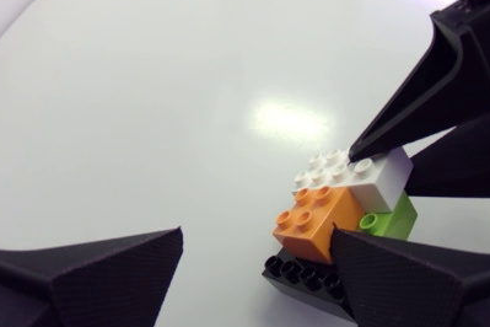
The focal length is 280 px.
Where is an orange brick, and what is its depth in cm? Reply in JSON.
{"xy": [326, 207], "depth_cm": 11.9}
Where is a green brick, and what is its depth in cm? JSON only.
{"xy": [392, 224], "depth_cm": 11.1}
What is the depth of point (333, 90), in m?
0.242
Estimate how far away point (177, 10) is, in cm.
30.3
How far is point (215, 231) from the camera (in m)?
0.195
